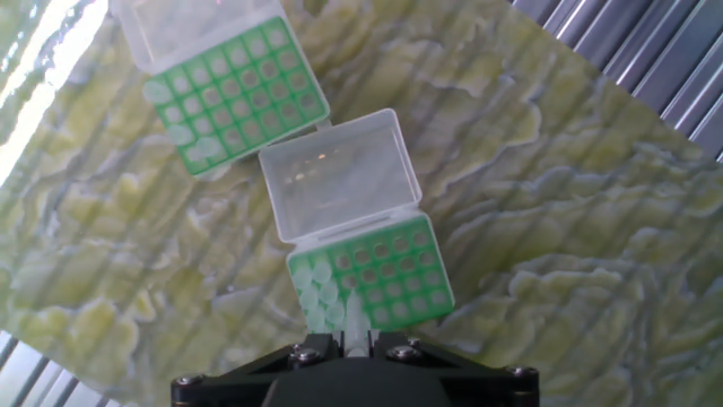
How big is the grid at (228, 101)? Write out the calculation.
Real span: about 12.1 cm
Edges: (167, 132), (305, 64)
Span in the image = sqrt((305 - 167)^2 + (132 - 64)^2) = 154 px
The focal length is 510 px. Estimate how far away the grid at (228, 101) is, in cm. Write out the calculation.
Distance = focal length * real span / span in the image = 510 * 12.1 / 154 = 40.1 cm
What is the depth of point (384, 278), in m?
0.425
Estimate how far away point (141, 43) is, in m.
0.524
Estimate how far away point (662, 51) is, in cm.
53.1
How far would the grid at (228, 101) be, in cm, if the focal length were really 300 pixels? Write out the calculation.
Distance = focal length * real span / span in the image = 300 * 12.1 / 154 = 23.6 cm
